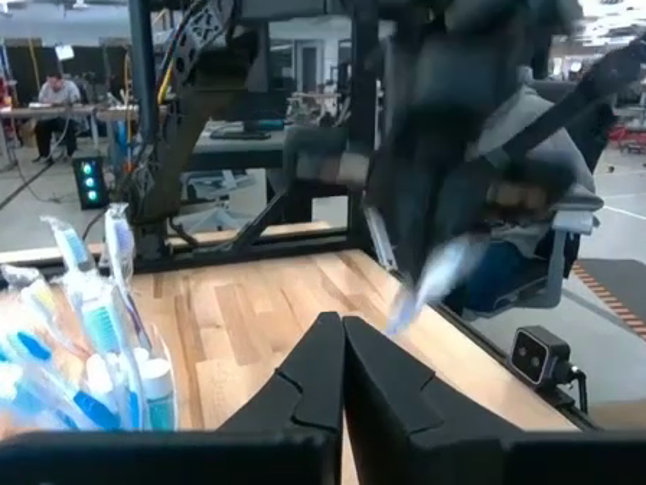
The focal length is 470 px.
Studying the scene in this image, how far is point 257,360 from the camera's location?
1.567 ft

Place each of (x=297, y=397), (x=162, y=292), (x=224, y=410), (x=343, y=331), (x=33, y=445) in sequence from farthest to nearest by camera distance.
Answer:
(x=162, y=292), (x=224, y=410), (x=343, y=331), (x=297, y=397), (x=33, y=445)

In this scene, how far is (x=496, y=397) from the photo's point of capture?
0.438m

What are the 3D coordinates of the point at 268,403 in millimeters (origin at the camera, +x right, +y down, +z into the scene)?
(-8, 23, 65)

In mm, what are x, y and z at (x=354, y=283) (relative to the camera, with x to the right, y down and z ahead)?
(42, 57, 650)

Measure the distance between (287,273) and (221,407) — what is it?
0.937ft

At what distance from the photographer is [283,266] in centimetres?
69.6

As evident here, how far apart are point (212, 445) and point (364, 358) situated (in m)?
0.051

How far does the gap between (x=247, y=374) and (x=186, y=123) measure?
12.96 inches

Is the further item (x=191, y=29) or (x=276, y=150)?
(x=276, y=150)

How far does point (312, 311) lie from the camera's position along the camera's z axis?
1.893ft

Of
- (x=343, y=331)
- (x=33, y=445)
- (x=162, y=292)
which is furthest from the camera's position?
(x=162, y=292)

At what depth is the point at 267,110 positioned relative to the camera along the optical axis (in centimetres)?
92.2

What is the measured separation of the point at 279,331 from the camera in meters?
0.532

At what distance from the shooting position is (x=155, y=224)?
0.685 metres

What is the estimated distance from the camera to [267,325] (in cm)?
54.1

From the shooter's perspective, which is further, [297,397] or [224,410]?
[224,410]

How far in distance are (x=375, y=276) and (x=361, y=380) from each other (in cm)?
59.4

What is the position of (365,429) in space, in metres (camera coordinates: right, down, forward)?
(0.007, 0.032, 0.080)

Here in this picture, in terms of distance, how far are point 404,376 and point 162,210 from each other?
0.659 metres

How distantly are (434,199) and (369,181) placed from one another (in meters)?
0.050

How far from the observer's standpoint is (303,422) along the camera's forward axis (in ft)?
0.195
